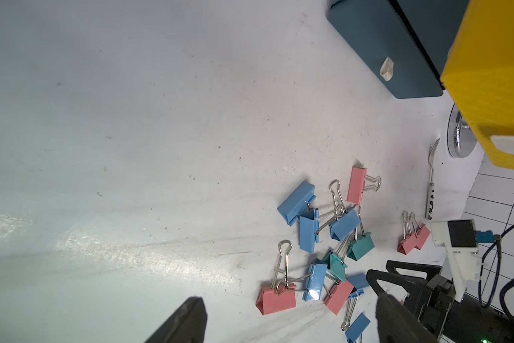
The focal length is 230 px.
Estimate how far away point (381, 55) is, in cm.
28.7
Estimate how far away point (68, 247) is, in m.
0.169
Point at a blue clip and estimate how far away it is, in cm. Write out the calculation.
Position in the image: (314, 283)
Endpoints: (310, 299), (320, 260)
Span in pixels = sqrt((320 - 310)^2 + (299 - 260)^2) = 40 px
Physical span ≈ 5.4 cm
Distance from the camera = focal length * physical span / span in pixels = 230 * 5.4 / 40 = 31.1 cm
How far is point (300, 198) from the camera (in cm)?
27.6
